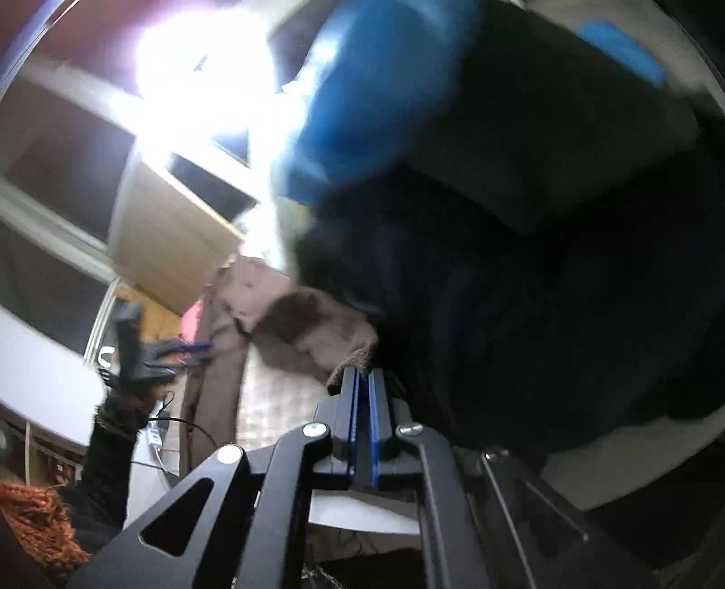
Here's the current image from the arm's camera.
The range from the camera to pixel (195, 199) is 0.609m.
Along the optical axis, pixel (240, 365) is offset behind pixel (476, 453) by 0.371m.
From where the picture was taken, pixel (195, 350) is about 0.391m away.
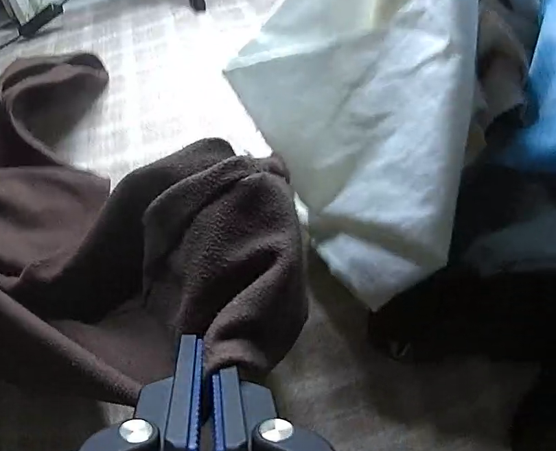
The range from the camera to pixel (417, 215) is 0.166m.
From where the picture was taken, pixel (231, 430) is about 0.081m away.
